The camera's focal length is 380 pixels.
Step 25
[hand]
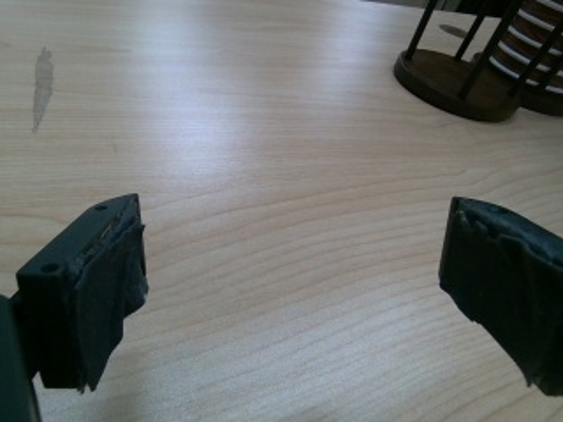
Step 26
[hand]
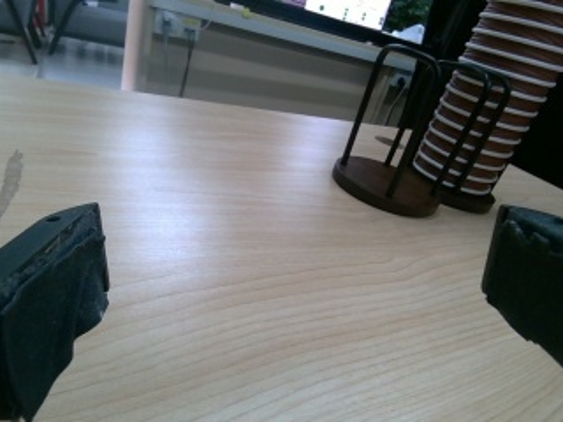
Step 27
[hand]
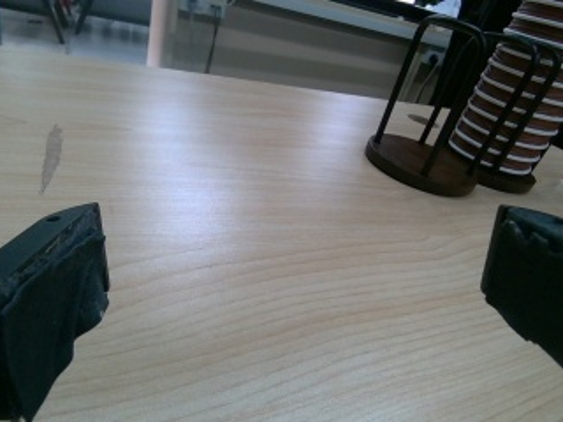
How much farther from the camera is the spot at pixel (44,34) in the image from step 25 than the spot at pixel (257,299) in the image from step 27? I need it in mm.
67 millimetres
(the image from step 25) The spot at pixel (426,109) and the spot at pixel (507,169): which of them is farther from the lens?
The spot at pixel (426,109)
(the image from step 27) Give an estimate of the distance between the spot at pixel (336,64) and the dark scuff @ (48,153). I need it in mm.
1730 millimetres
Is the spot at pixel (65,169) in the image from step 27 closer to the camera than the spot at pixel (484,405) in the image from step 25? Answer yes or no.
No
